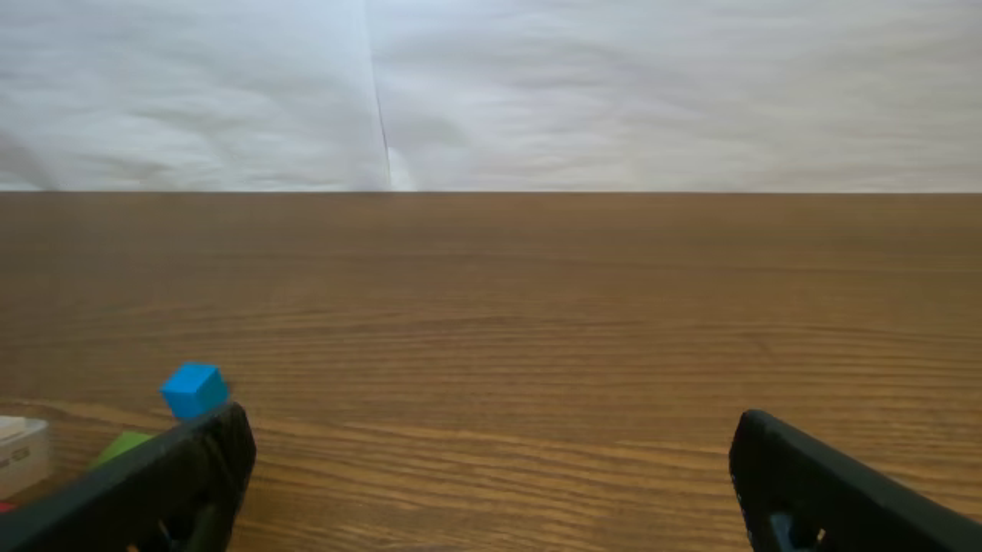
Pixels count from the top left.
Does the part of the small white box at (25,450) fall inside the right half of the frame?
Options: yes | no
no
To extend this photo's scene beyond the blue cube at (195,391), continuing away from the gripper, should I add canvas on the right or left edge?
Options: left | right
left
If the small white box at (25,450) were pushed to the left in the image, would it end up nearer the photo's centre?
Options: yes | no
no
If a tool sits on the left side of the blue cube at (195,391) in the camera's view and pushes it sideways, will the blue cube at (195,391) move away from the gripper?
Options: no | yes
no
